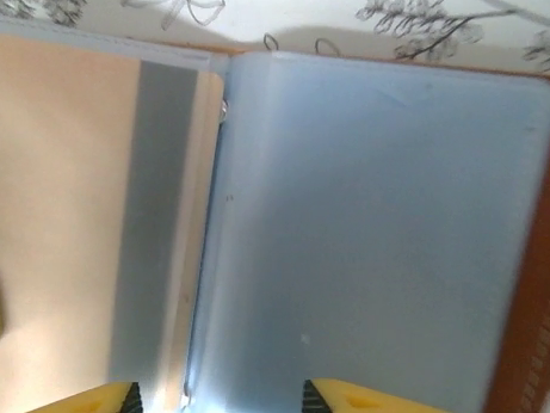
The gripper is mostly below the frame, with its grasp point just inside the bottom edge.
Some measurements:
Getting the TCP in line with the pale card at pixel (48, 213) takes 39mm left and 30mm up.
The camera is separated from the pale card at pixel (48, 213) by 103mm.
